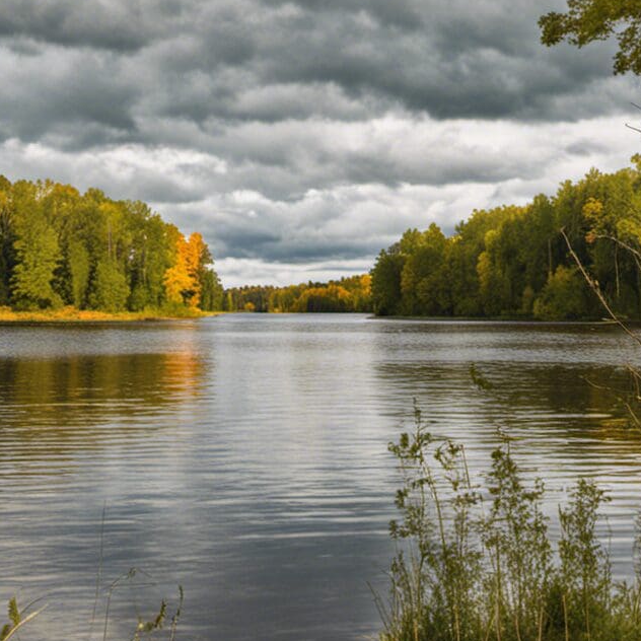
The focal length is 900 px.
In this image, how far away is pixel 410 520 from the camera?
6827mm

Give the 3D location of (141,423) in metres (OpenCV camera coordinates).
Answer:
(-5.13, 2.97, 26.07)

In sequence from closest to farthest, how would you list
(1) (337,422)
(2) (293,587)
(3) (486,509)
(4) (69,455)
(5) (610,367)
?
(2) (293,587) → (3) (486,509) → (4) (69,455) → (1) (337,422) → (5) (610,367)

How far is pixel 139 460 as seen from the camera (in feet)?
65.1

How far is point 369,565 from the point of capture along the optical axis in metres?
11.5

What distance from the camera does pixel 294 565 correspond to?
11583 mm

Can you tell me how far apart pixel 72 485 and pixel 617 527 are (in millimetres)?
9802

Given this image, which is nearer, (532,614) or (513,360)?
(532,614)

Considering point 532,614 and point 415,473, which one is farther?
point 415,473

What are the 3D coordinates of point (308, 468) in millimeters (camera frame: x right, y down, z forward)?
(-242, 3169, 19232)

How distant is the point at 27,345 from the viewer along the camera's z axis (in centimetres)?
6623

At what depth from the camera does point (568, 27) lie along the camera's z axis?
1252 cm

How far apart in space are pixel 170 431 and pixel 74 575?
13.6 m

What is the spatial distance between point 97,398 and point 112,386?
447cm

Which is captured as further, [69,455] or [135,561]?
[69,455]

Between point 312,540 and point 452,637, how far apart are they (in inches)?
241

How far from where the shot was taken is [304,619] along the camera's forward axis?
950cm

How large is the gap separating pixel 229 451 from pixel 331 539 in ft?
28.9

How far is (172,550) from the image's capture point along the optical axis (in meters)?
12.4

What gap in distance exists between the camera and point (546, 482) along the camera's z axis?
16183 mm

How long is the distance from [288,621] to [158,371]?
36956mm

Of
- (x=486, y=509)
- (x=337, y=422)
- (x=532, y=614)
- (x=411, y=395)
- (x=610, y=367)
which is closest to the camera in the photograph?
(x=532, y=614)

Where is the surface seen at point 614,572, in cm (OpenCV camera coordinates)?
(349, 300, 1045)
